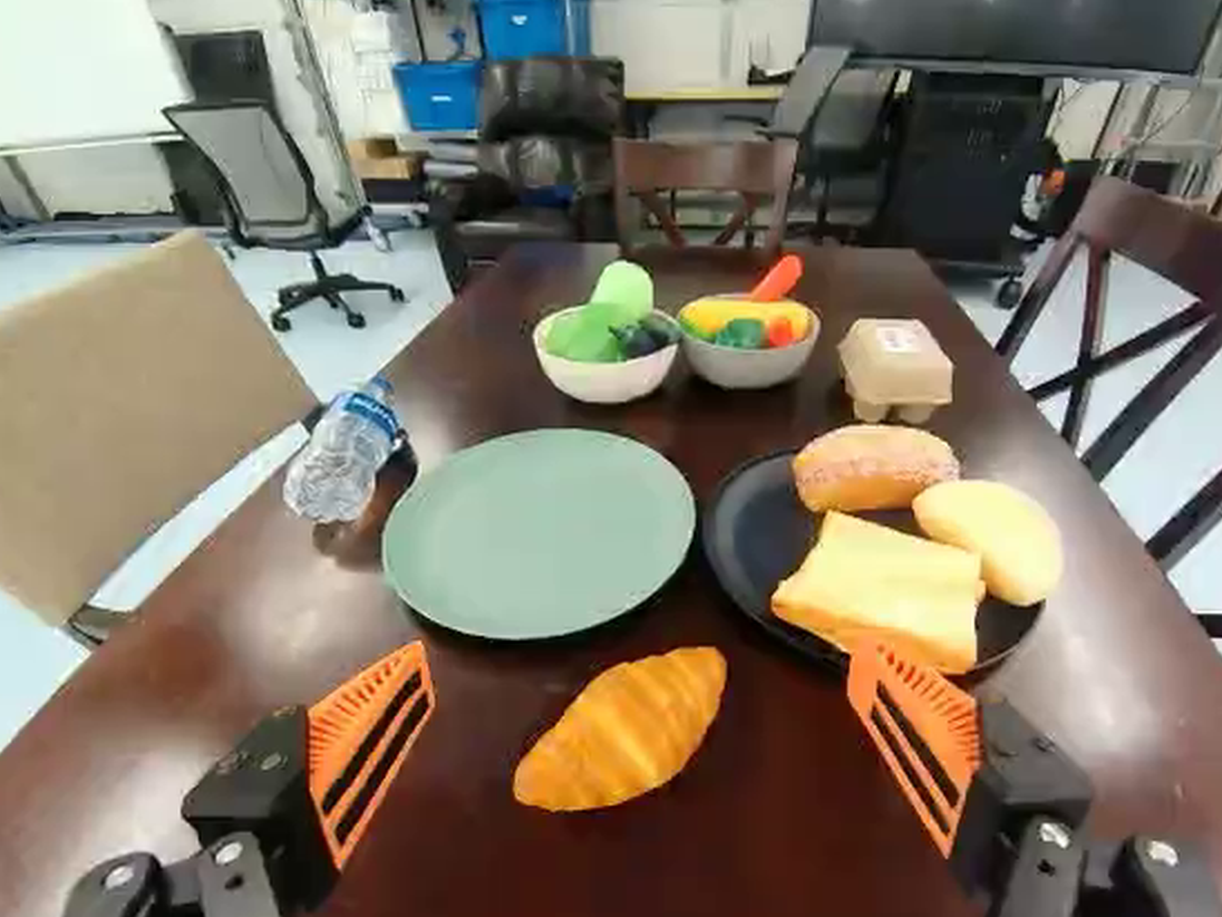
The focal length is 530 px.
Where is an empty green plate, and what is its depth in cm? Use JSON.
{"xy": [540, 536], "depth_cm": 44.8}
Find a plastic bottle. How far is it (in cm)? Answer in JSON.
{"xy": [342, 451], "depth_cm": 45.4}
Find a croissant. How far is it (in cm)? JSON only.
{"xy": [623, 728], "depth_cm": 28.3}
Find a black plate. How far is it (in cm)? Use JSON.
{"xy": [754, 570], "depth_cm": 41.1}
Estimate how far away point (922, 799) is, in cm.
13.9
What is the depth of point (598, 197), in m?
2.41
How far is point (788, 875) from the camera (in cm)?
26.9
